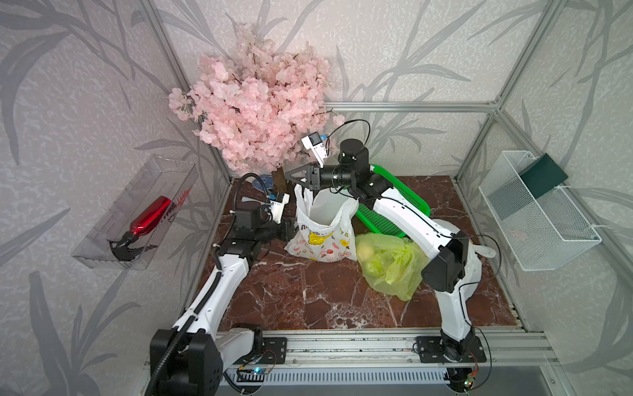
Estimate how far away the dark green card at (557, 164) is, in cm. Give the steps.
Endpoints: (546, 152), (568, 177)
Physical span ≈ 9.5 cm
Span in the image = √((568 − 546)² + (177 − 152)²) = 33 px
Focal length ≈ 240 px
Depth = focal length × physical span ÷ span in the image = 240 × 9.5 ÷ 33 = 69.1 cm
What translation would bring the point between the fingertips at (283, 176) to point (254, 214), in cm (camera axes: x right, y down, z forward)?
-6.9, 10.2, -3.2
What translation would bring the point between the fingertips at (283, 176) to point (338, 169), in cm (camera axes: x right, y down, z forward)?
14.8, -1.6, -2.6
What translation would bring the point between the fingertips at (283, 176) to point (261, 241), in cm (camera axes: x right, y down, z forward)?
-6.1, 17.9, 0.6
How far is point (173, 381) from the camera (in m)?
0.40
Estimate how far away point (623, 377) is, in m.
0.57
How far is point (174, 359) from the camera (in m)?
0.43
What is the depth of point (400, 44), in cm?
81.9
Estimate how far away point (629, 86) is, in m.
0.56
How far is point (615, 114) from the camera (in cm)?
58.8
